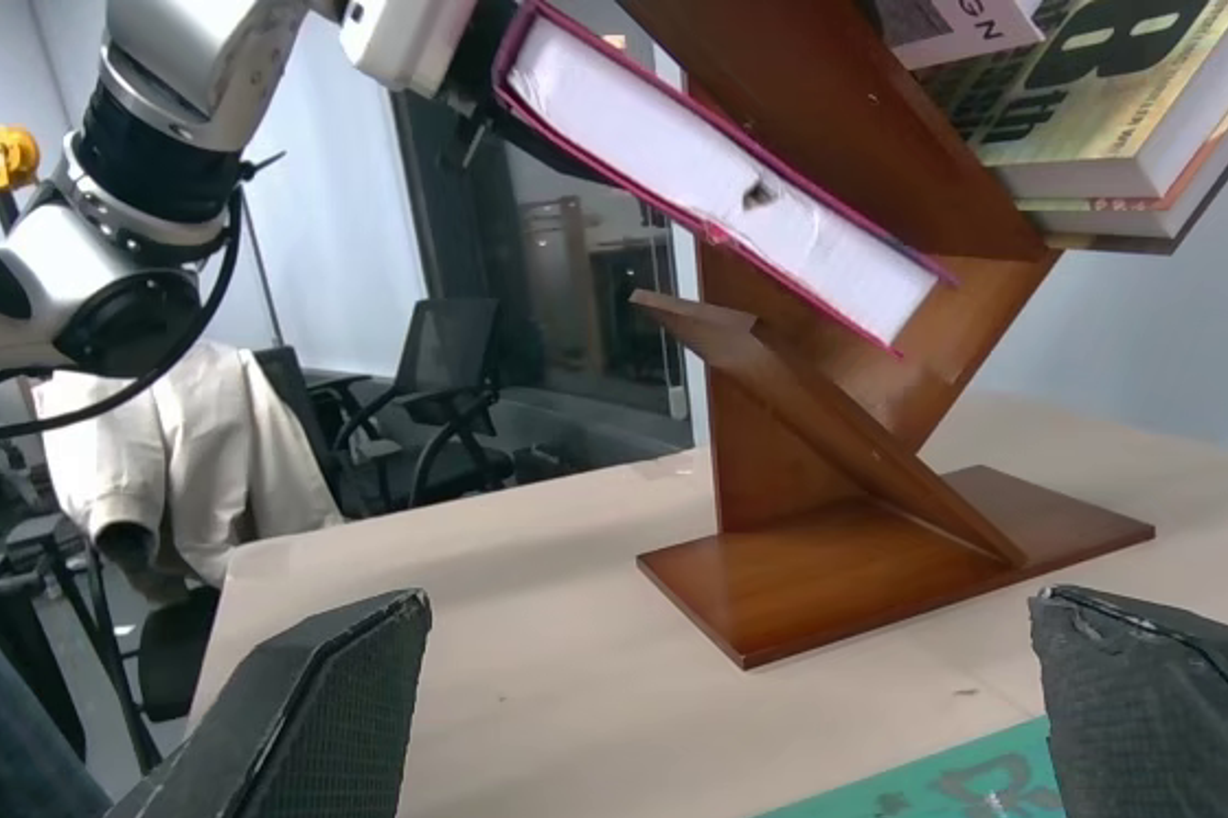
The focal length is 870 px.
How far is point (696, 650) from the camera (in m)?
0.469
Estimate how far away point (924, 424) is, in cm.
44.8
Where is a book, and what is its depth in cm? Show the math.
Location: (650, 141)
Edges: (505, 44), (916, 309)
Size in the image = √((916 − 505)² + (309 − 44)²) = 489 px
Actual size ≈ 17.0 cm
Distance = focal length × actual size ÷ size in the image = 870 × 17.0 ÷ 489 = 30.2 cm
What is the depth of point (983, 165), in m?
0.440
